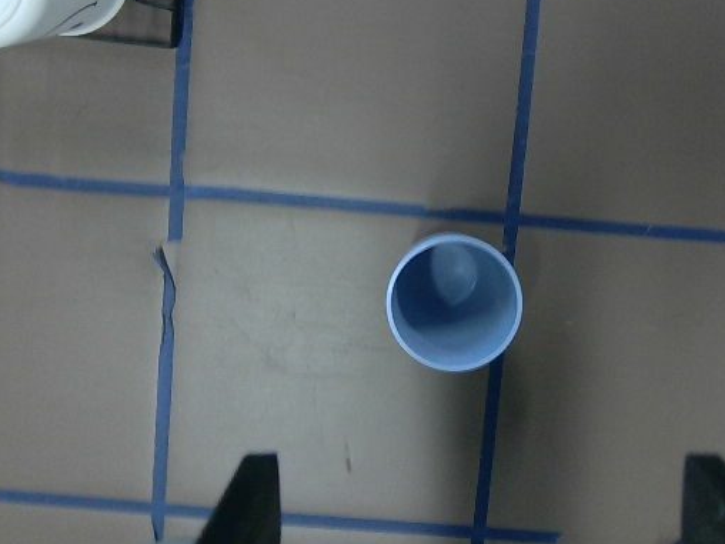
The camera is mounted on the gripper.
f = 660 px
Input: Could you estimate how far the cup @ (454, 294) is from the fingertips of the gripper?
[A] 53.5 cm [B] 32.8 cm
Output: [B]
